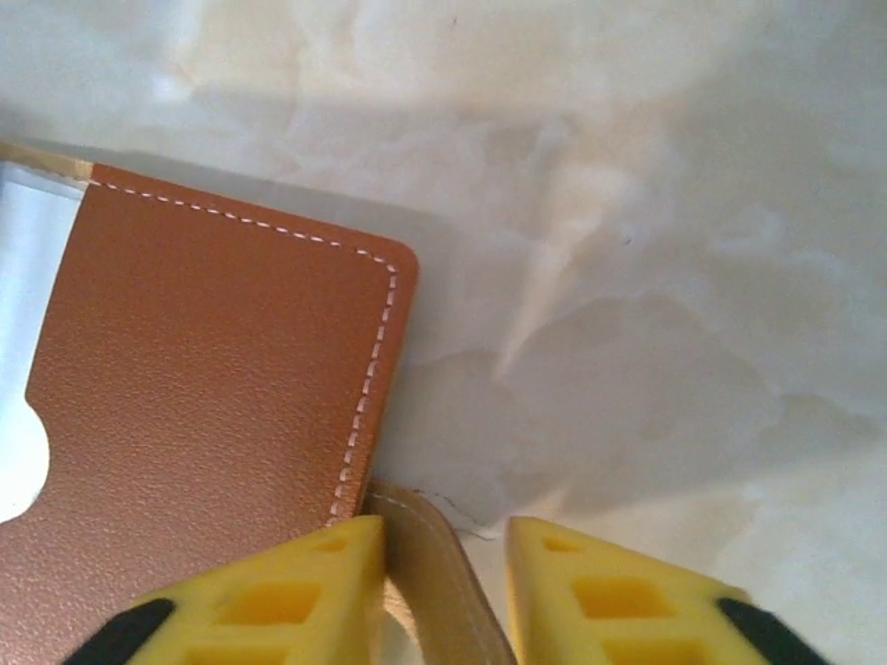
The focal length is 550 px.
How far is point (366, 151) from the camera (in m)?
0.10
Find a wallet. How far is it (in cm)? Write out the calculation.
Position in the image: (219, 342)
Endpoints: (31, 405), (384, 405)
Size in the image = 384 − 31 = 353 px
True size ≈ 6.2 cm
Depth = focal length × true size ÷ size in the image = 550 × 6.2 ÷ 353 = 9.7 cm
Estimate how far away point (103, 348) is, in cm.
9.2
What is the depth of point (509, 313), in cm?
9.7
